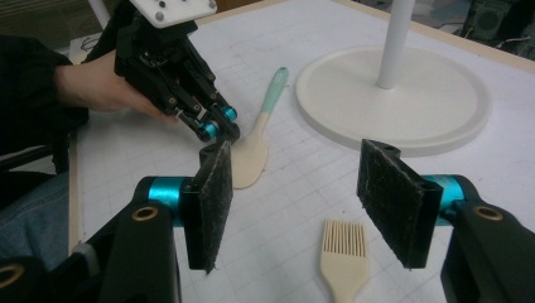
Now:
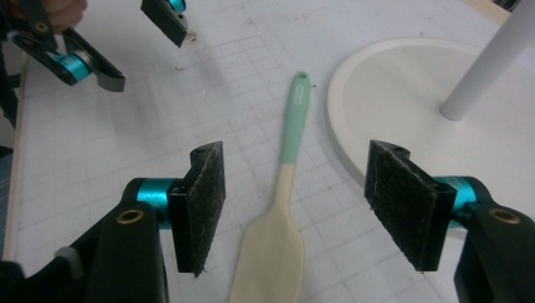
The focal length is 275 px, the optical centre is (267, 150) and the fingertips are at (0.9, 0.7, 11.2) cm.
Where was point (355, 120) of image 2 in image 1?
[317, 99]
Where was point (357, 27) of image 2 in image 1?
[316, 47]
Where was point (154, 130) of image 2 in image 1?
[173, 135]
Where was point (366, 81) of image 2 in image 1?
[323, 76]
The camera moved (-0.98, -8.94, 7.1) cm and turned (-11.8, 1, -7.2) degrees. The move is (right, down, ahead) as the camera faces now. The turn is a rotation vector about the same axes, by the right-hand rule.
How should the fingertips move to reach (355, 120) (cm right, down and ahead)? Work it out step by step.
In image 1: (317, 99)
Lens distortion: small
Without the rotation = (317, 99) rotated by (11.8, -1, 7.2) degrees = (325, 45)
Parallax in y = 45 - 120 = -75 px
Pixels from centre = 45 - 150 = -105 px
Depth = (focal length * move down - pixels from centre * move ahead) / parallax = (275 * (-8.94) - (-105) * 7.1) / (-75) = (-2458.5 - (-745.5)) / (-75) = -1713 / (-75) = 22.8 cm
Right of the camera = (x - centre x) * depth / focal length = (355 - 267) * 22.8 / 275 = 7.3 cm
Down from the camera = (y - centre y) * depth / focal length = (120 - 150) * 22.8 / 275 = -2.5 cm
Offset = (right, down, depth) - fingertips = (7.3, -2.5, 22.8) - (0.9, 0.7, 11.2) = (6.4, -3.2, 11.6) cm
Between the fingers? no
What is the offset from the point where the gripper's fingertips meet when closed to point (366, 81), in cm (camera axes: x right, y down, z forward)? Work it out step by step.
In image 1: (323, 76)
Lens distortion: small
Without the rotation = (323, 76) rotated by (11.8, -1, 7.2) degrees = (335, 20)
Parallax in y = 20 - 81 = -61 px
Pixels from centre = 20 - 150 = -130 px
Depth = (focal length * move down - pixels from centre * move ahead) / parallax = (275 * (-8.94) - (-130) * 7.1) / (-61) = (-2458.5 - (-923)) / (-61) = -1535.5 / (-61) = 25.2 cm
Right of the camera = (x - centre x) * depth / focal length = (366 - 267) * 25.2 / 275 = 9.1 cm
Down from the camera = (y - centre y) * depth / focal length = (81 - 150) * 25.2 / 275 = -6.3 cm
Offset = (right, down, depth) - fingertips = (9.1, -6.3, 25.2) - (0.9, 0.7, 11.2) = (8.2, -7.0, 14.0) cm
Between the fingers? no
